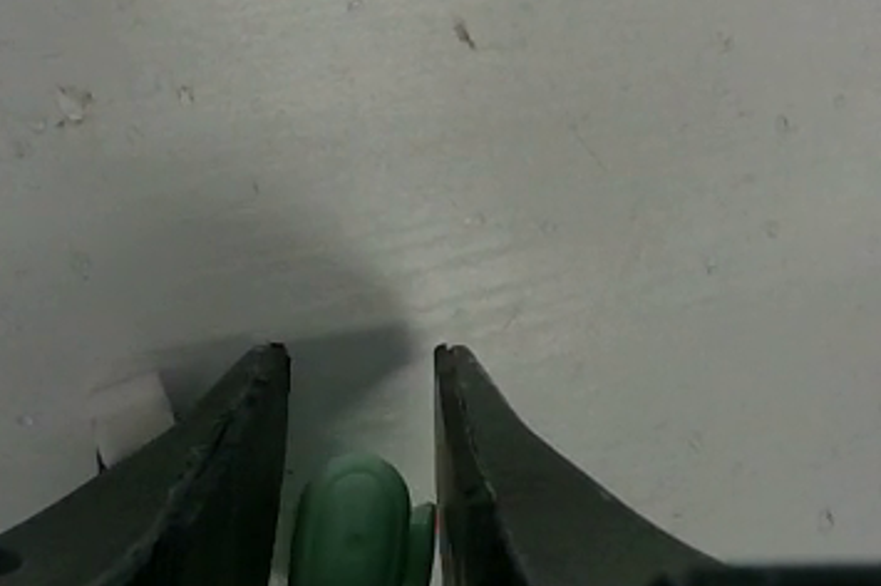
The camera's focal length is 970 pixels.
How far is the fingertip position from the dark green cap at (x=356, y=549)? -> 27 mm, roughly.
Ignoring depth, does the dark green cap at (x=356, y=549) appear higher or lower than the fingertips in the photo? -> The dark green cap at (x=356, y=549) is lower in the photo.
